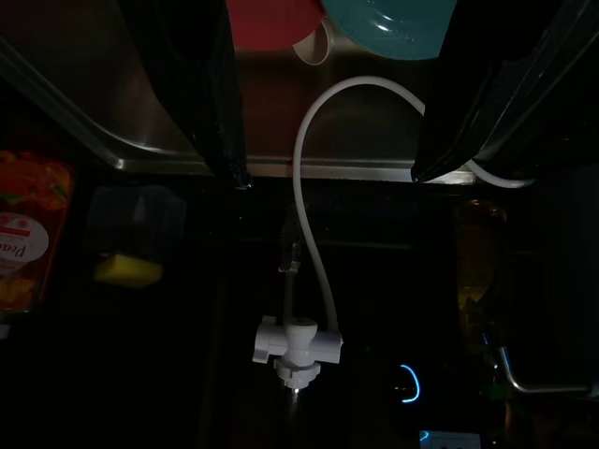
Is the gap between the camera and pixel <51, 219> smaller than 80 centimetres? yes
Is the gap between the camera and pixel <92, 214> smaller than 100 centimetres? yes
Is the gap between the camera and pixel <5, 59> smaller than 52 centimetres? yes
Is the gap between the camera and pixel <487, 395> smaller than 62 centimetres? yes
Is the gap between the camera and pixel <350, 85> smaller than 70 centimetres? yes
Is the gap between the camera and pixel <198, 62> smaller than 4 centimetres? no
